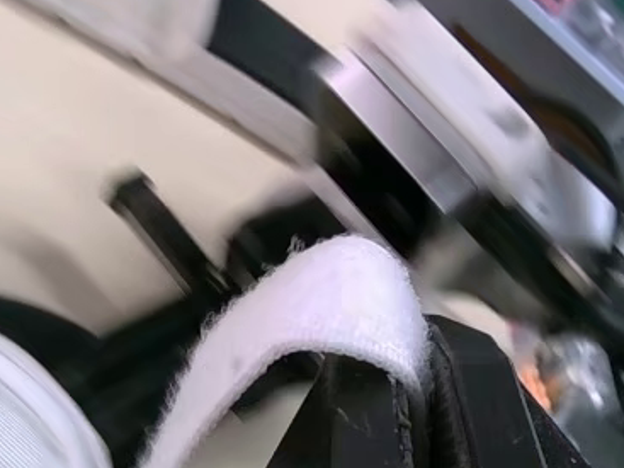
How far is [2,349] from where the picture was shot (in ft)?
0.406

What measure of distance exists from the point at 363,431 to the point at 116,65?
27.4 centimetres

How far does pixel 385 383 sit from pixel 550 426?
0.018 m

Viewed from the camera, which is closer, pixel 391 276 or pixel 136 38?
pixel 391 276

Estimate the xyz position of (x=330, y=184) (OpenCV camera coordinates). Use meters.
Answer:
(0.005, -0.012, 0.163)

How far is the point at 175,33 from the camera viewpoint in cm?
30.5

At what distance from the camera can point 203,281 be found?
0.575ft

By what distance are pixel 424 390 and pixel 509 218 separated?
71 millimetres

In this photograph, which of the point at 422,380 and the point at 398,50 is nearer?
the point at 422,380

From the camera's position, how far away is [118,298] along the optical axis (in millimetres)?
217

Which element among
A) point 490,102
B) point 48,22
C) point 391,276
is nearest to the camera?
point 391,276

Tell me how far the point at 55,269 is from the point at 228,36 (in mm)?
159

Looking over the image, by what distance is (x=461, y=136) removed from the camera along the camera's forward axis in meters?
0.133

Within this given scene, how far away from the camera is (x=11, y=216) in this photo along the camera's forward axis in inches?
8.49

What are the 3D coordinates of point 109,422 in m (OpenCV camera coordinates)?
(-0.043, 0.040, 0.142)

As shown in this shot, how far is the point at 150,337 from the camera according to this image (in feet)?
0.519

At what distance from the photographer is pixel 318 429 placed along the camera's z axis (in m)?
0.068
